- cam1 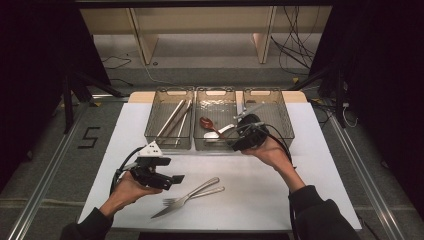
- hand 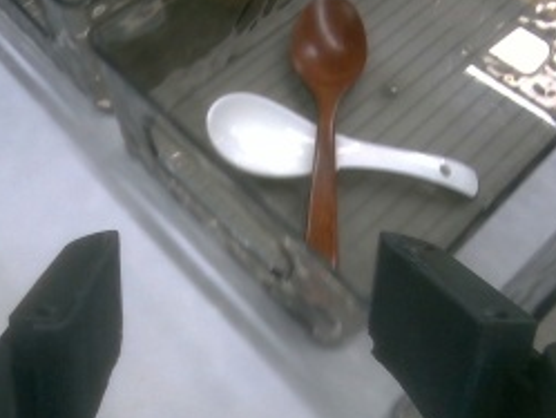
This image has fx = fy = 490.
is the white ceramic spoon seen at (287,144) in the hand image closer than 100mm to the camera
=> No.
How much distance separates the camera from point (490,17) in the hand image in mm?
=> Roughly 313mm.
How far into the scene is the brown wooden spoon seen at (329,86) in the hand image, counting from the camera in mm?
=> Somewhere near 258mm.
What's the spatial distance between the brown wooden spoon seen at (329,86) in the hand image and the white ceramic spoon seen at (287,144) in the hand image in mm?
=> approx 40mm
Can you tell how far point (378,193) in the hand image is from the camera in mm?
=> Around 253mm.
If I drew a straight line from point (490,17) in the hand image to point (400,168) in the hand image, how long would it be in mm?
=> Roughly 134mm.
